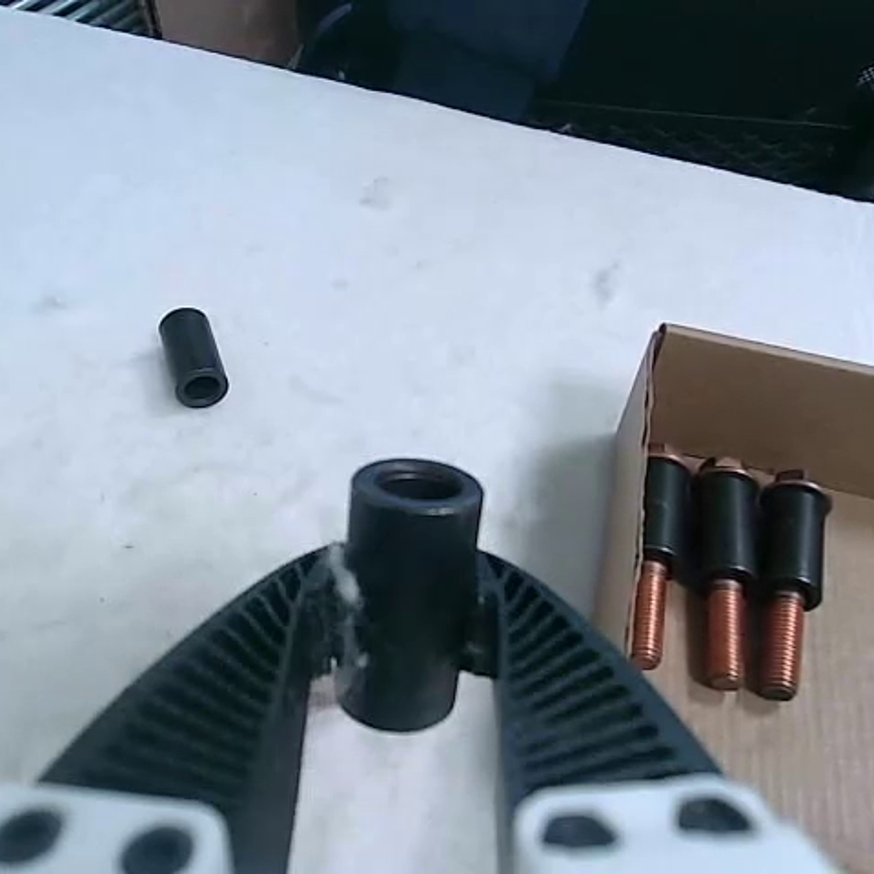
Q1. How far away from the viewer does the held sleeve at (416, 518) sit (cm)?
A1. About 12.0 centimetres

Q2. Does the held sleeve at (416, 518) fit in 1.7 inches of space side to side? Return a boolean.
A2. True

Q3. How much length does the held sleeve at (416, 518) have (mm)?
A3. About 44 millimetres

